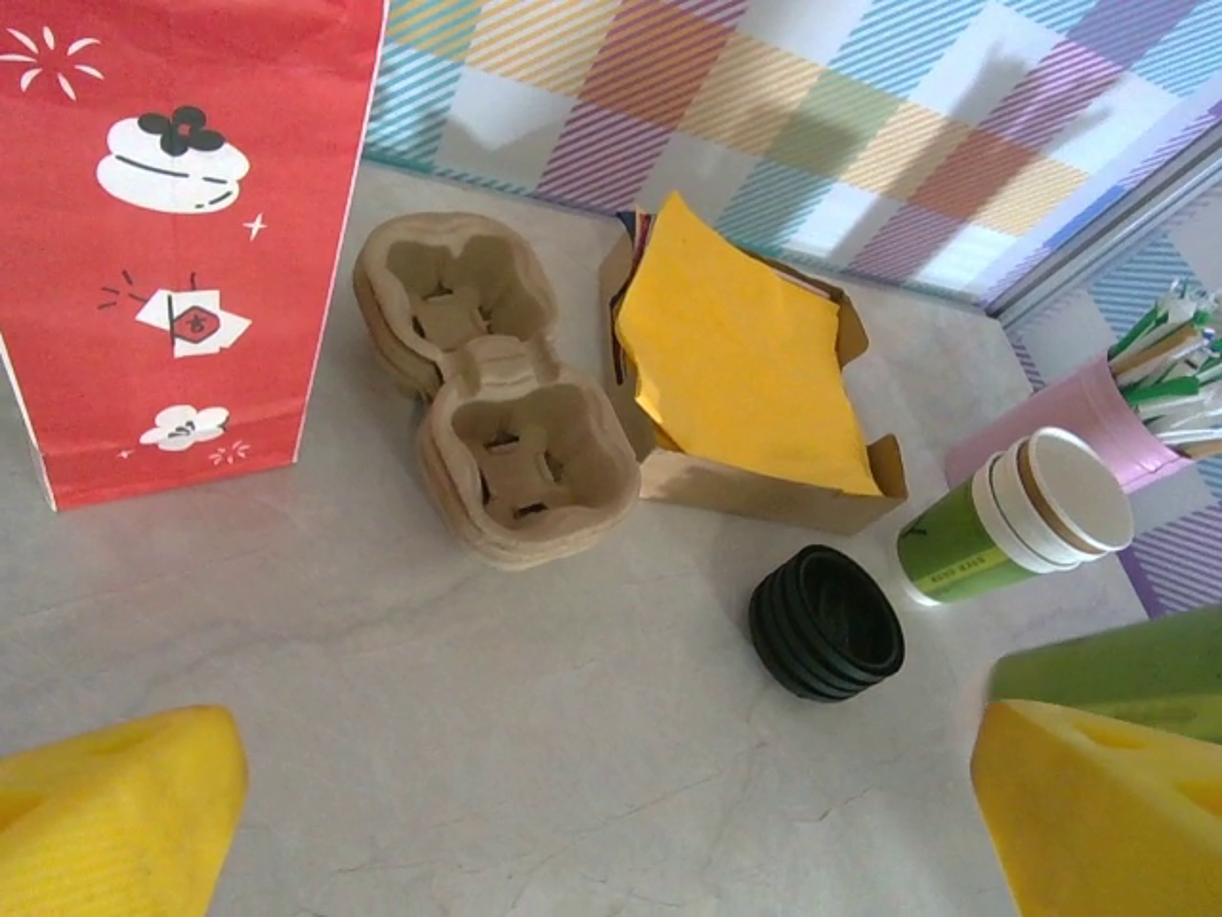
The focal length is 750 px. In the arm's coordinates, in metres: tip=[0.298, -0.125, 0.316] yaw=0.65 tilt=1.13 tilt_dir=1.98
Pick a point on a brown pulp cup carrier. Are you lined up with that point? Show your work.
Brown pulp cup carrier: pixel (527, 463)
Where the gripper would land if lowered vertically: (289, 915)
Gap right in the image ~ 0.077 m
Gap up in the image ~ 0.225 m
Image right, in the arm's axes = (cos(yaw), sin(yaw)) = (cos(0.65), sin(0.65)) = (0.796, 0.605)
Image up, in the arm's axes = (-sin(yaw), cos(yaw)) = (-0.605, 0.796)
Move = gap right * image right + gap up * image up = 0.077 * (0.796, 0.605) + 0.225 * (-0.605, 0.796) = (-0.075, 0.226) m
Goal = tip + move = (0.298, -0.125) + (-0.075, 0.226) = (0.223, 0.101) m
Length of the move = sqrt((-0.075)**2 + 0.226**2) = 0.238 m
Lined up (within 0.02 m)? 0.238 >= 0.02, so no
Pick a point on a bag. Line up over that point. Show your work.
Bag: pixel (184, 132)
Where the gripper would land if lowered vertically: (289, 915)
Gap right in the image ~ -0.099 m
Gap up in the image ~ 0.179 m
Image right, in the arm's axes = (cos(yaw), sin(yaw)) = (cos(0.65), sin(0.65)) = (0.796, 0.605)
Image up, in the arm's axes = (-sin(yaw), cos(yaw)) = (-0.605, 0.796)
Move = gap right * image right + gap up * image up = -0.099 * (0.796, 0.605) + 0.179 * (-0.605, 0.796) = (-0.187, 0.083) m
Goal = tip + move = (0.298, -0.125) + (-0.187, 0.083) = (0.111, -0.042) m
Length of the move = sqrt((-0.187)**2 + 0.083**2) = 0.205 m
Already lined up (within 0.02 m)? 0.205 >= 0.02, so no
